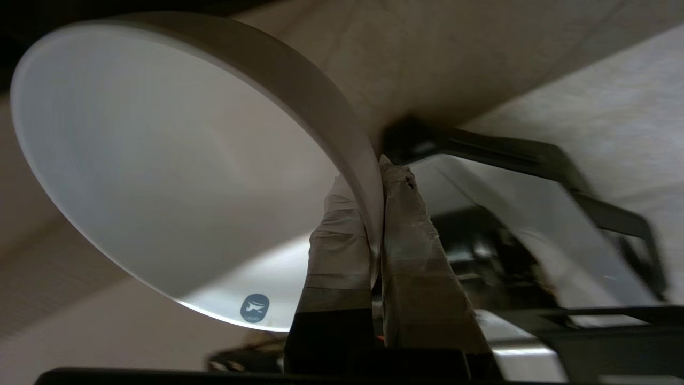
[request] In this picture, how far from the camera is the dish near (160, 176)? A rough figure will do.
[reply] The dish near (160, 176) appears at a camera distance of 15 centimeters.
[request] The point at (350, 88) closer than the point at (35, 92)? (Y/N)
[reply] N
[request] Quick one: depth of the point at (138, 169)? A rough figure will do.
[reply] Seen from the camera, the point at (138, 169) lies at a depth of 15 centimeters.
[request] Tell me how far into the scene the point at (518, 169) sits, measured from the camera. A rough figure will do.
[reply] The distance from the camera to the point at (518, 169) comes out to 43 centimeters.
